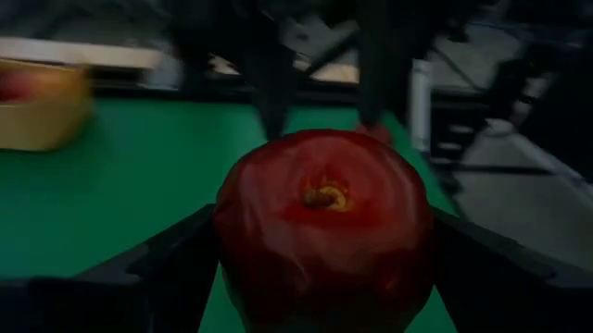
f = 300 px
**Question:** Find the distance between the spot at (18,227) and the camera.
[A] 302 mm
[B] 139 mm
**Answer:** A

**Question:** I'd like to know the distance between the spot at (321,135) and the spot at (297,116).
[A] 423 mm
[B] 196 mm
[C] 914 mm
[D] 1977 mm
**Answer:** A

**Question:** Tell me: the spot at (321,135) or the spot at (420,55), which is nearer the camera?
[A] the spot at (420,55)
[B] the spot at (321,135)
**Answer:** B

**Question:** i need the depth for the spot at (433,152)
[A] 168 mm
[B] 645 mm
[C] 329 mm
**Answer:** B

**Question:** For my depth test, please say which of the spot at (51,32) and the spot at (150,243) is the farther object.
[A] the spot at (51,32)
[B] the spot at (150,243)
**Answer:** A

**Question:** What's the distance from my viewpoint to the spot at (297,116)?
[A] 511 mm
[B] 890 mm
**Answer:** A

